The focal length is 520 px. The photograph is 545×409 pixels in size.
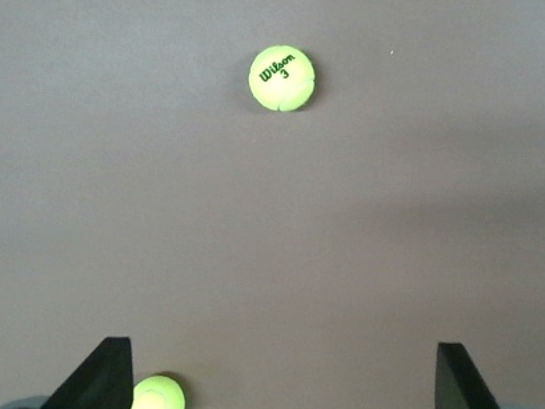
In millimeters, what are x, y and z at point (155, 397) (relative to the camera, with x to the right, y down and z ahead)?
(-136, 226, 632)

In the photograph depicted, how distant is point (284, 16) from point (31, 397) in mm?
578

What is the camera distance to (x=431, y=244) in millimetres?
598

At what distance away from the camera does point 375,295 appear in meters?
0.62

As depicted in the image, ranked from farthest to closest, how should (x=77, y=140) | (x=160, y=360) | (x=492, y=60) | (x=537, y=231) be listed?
(x=160, y=360) → (x=77, y=140) → (x=537, y=231) → (x=492, y=60)

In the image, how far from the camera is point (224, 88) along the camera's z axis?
0.58m

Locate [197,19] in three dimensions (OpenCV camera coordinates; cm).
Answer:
(-8.2, -20.6, 57.1)

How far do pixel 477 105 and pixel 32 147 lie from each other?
517mm

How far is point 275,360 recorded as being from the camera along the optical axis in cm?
65.5

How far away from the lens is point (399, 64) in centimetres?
55.5

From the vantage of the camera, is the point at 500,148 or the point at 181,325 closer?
the point at 500,148

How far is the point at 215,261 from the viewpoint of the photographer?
634mm

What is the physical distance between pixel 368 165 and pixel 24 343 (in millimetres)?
487

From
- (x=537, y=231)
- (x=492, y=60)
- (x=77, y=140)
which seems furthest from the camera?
(x=77, y=140)

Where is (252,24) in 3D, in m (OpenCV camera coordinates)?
(-0.022, -0.199, 0.565)

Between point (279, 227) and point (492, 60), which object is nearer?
point (492, 60)

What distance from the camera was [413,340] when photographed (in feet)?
2.06

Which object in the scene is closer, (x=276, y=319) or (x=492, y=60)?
(x=492, y=60)

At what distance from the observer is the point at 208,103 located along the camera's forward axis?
59.1 cm

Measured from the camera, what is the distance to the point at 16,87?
2.013 feet

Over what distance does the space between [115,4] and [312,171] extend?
288 mm

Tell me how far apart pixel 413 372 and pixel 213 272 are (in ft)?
0.90

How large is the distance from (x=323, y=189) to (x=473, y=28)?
9.63 inches
